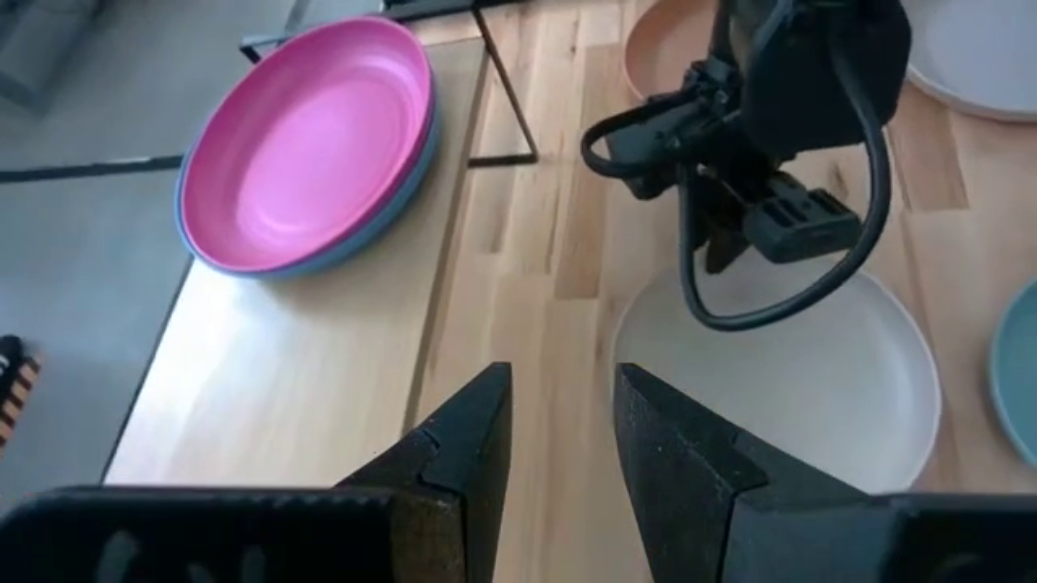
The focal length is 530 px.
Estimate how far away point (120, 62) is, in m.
2.771
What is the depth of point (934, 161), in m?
0.399
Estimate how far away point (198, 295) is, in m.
0.361
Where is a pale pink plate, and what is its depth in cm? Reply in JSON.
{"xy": [308, 148], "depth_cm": 36.0}
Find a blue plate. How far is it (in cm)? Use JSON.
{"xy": [1013, 348], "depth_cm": 32.8}
